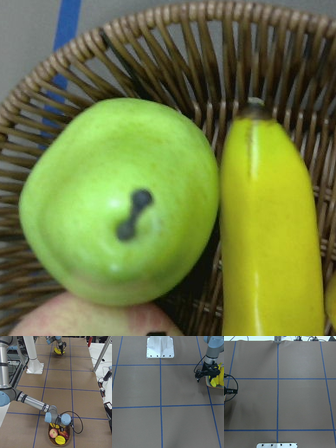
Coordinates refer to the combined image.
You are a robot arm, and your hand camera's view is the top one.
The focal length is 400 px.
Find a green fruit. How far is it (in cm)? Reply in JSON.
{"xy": [116, 200], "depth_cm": 12.4}
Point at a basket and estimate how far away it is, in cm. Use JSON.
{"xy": [285, 46], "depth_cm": 15.5}
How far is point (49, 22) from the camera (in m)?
0.194
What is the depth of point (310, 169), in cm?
17.5
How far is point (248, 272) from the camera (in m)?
0.140
